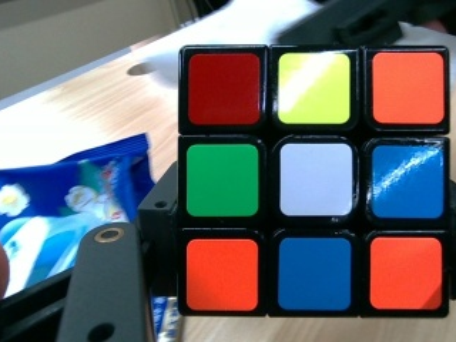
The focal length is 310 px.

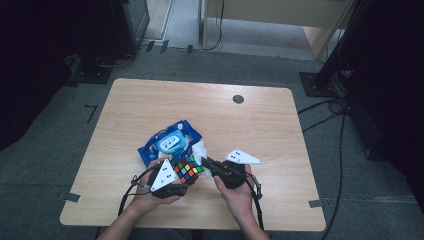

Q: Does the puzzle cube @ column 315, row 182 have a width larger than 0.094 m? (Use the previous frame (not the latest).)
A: No
